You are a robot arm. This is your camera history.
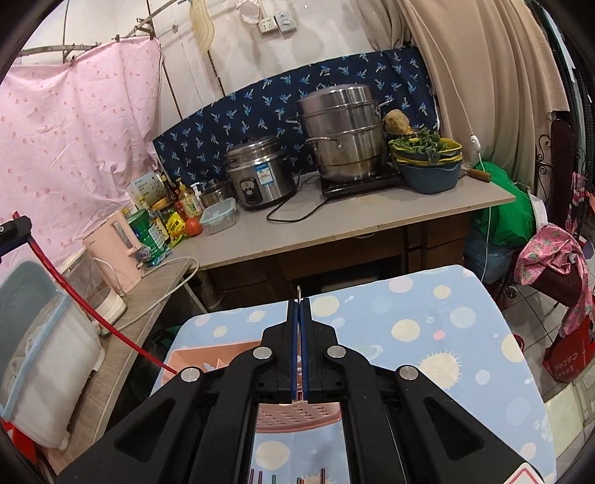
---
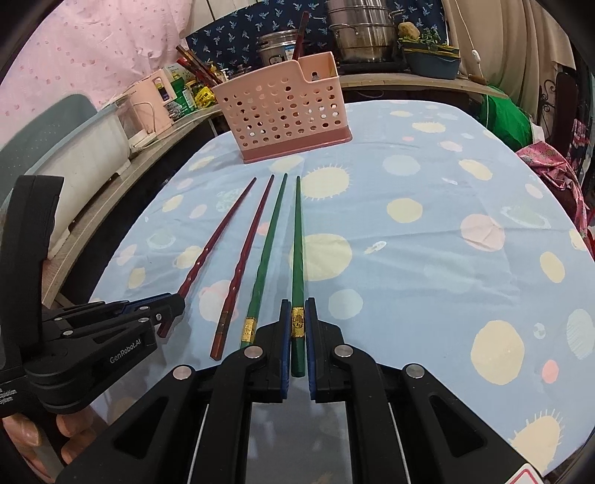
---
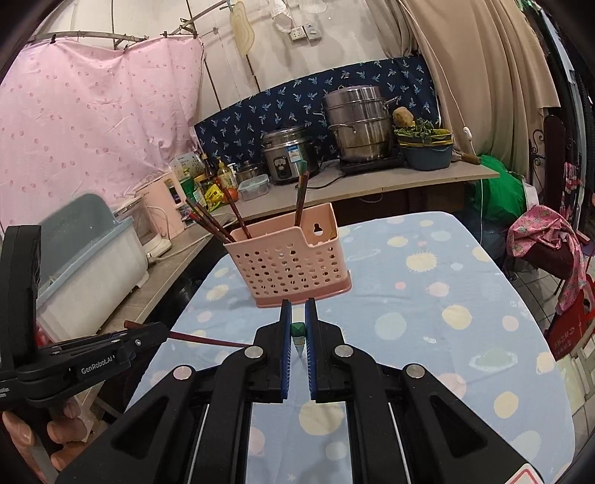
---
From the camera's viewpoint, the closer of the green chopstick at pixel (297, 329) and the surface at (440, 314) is the green chopstick at pixel (297, 329).
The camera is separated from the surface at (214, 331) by 40.5 cm.
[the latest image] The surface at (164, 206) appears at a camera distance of 76.6 cm.
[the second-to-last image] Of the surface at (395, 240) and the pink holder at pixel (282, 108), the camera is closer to the surface at (395, 240).
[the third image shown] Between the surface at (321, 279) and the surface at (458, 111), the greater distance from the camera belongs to the surface at (458, 111).
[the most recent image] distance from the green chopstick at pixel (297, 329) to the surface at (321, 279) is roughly 27.3 cm
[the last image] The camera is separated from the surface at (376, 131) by 79.7 cm.
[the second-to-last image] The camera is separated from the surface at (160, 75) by 53.4 cm.
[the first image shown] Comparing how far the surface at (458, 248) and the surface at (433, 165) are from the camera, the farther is the surface at (458, 248).
